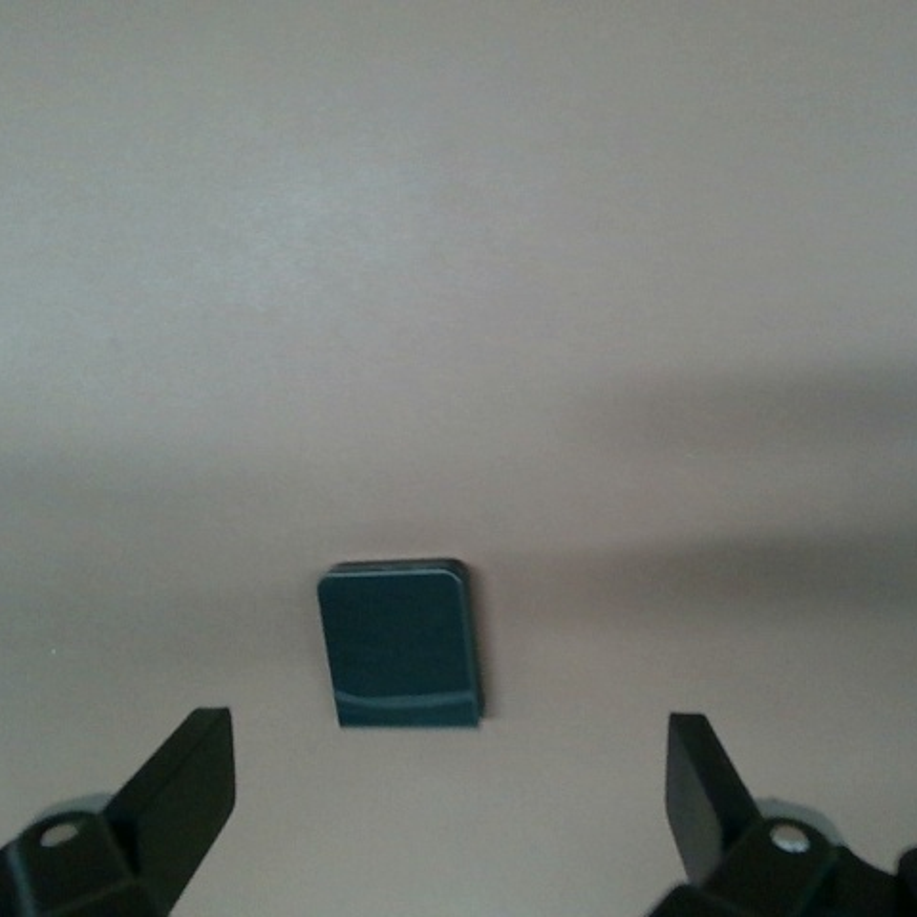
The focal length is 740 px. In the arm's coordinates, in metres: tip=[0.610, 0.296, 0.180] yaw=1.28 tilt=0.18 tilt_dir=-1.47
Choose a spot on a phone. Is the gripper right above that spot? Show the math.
Phone: at (398, 646)
Going straight down, the gripper lands at: (543, 516)
Error right in the picture ≈ -0.070 m
Error up in the picture ≈ -0.064 m
Picture right, in the arm's axes = (cos(yaw), sin(yaw)) = (cos(1.28), sin(1.28)) = (0.287, 0.958)
Picture up, in the arm's axes = (-sin(yaw), cos(yaw)) = (-0.958, 0.287)
Move = error right * picture right + error up * picture up = -0.070 * (0.287, 0.958) + (-0.064) * (-0.958, 0.287) = (0.041, -0.085) m
Target = tip + move = (0.610, 0.296) + (0.041, -0.085) = (0.651, 0.211) m
Distance to move = sqrt(0.041^2 + (-0.085)^2) = 0.094 m
Lined up (within 0.02 m)? 0.094 >= 0.02, so no
